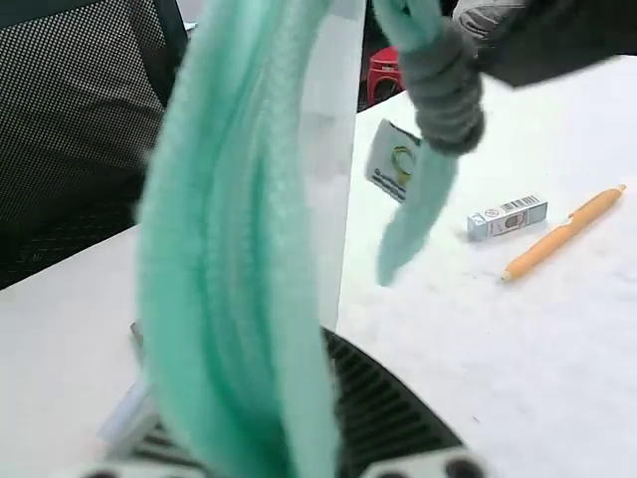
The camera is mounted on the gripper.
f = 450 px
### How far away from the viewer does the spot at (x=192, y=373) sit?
About 11.9 centimeters.

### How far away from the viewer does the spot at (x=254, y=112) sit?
About 12.2 centimeters.

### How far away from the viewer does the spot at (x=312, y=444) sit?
About 12.0 centimeters.

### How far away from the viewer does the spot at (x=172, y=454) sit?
About 11.9 centimeters.

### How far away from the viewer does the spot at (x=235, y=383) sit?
About 12.5 centimeters.

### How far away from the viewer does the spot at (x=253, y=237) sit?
About 12.1 centimeters.

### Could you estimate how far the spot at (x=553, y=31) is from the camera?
About 7.9 centimeters.

